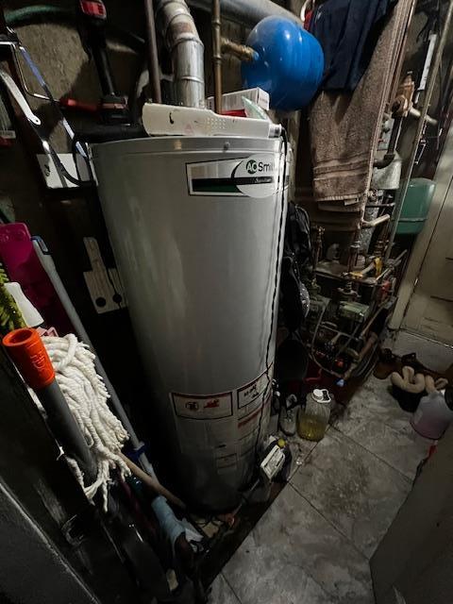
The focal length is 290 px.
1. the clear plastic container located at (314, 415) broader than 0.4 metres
no
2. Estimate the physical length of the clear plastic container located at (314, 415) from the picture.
close to 27 centimetres
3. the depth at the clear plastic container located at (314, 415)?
The clear plastic container located at (314, 415) sits about 149 centimetres away.
